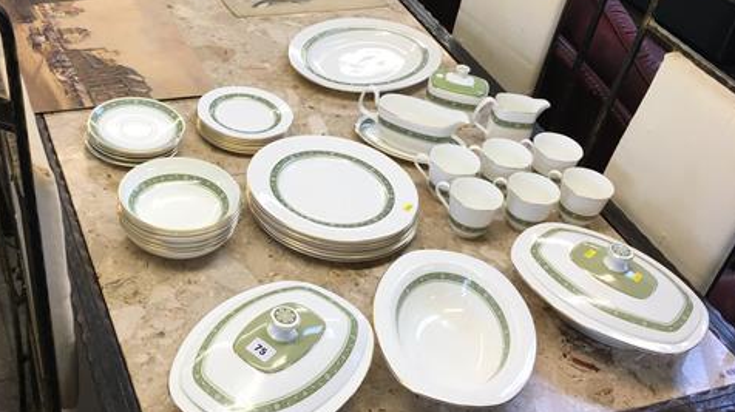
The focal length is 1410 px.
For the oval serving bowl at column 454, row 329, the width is 0.8 feet.
